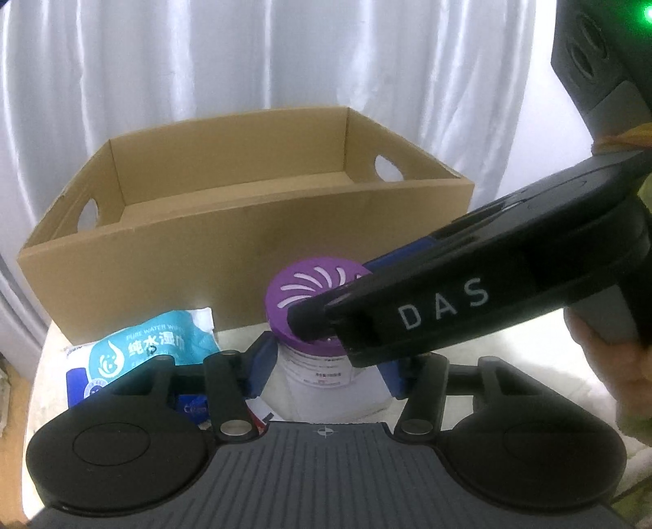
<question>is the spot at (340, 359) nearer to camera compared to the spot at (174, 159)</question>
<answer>Yes</answer>
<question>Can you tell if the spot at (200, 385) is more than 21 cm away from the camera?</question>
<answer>No</answer>
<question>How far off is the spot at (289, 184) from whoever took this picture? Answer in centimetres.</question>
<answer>45.2</answer>
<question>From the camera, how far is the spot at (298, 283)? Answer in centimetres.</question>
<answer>15.7</answer>
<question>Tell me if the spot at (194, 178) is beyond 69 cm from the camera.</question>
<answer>No</answer>
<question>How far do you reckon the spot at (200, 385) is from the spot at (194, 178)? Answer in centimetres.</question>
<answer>39.6</answer>
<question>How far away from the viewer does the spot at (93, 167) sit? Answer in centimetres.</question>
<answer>28.5</answer>
